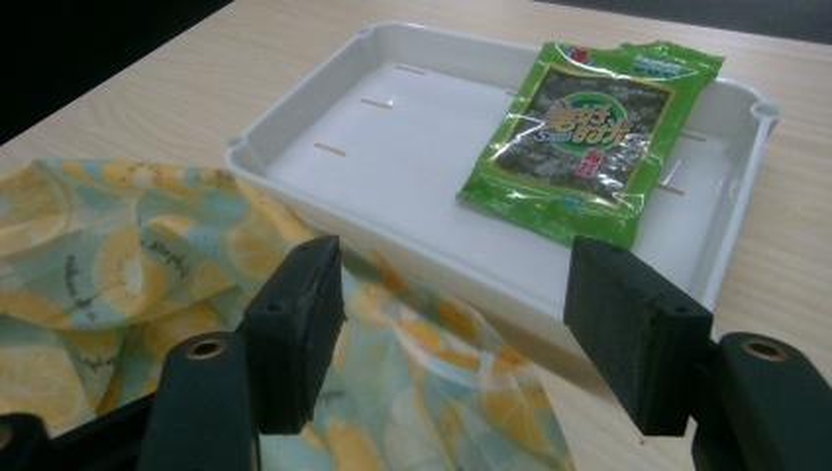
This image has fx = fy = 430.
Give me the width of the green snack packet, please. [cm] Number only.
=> 10.4
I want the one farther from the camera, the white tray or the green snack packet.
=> white tray
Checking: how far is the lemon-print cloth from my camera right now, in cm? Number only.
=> 20.6
